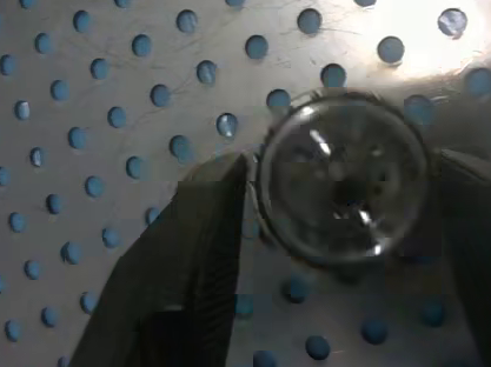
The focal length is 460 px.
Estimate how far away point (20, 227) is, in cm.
14.6
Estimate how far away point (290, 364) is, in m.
0.121
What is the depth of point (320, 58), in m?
0.118
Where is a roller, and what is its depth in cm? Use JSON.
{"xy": [344, 178], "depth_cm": 9.9}
